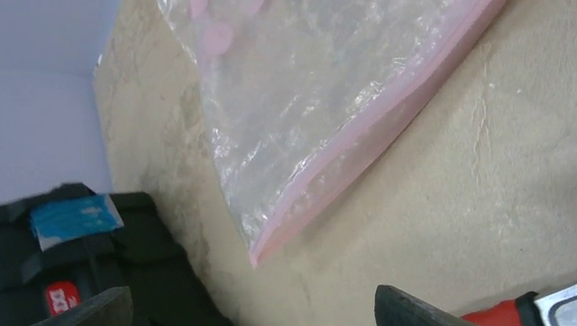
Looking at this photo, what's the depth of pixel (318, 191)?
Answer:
Roughly 0.26 meters.
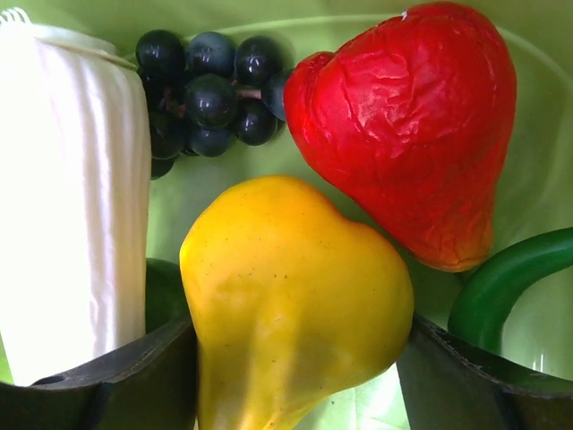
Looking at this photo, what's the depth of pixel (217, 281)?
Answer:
Roughly 0.10 meters.
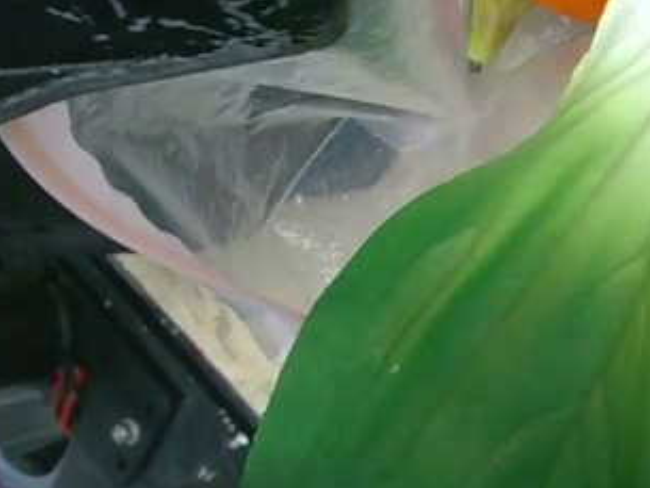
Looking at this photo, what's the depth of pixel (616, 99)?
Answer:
Roughly 0.13 meters.
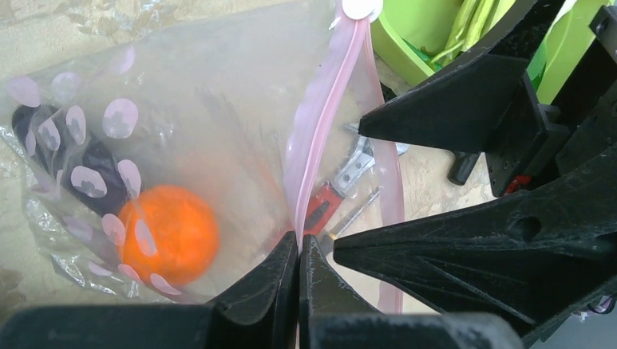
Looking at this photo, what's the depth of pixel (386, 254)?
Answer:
Roughly 0.14 meters.
